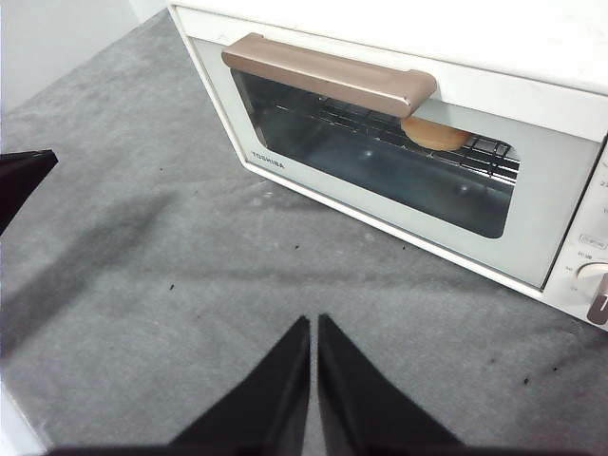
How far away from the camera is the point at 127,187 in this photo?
0.501 metres

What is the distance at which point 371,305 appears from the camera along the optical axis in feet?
1.152

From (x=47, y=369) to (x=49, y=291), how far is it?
0.284 feet

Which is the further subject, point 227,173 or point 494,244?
point 227,173

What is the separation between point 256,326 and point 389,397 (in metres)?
0.293

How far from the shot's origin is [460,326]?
1.073ft

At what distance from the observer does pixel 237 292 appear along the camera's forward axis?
384 mm

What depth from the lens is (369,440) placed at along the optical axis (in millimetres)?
67

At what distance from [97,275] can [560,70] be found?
41.9cm

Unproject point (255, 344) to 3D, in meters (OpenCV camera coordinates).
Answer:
(-0.046, 0.097, 0.351)

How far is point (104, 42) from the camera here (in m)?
0.731

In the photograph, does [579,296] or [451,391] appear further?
[451,391]

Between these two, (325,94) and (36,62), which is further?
(36,62)

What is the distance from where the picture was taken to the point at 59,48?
0.686 meters

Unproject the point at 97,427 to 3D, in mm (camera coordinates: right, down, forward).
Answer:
(-167, 157, 335)

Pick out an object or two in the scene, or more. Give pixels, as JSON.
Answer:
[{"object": "oven", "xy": [399, 142]}]

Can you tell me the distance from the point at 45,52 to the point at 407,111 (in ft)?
2.271

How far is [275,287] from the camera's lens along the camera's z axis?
38.0 centimetres
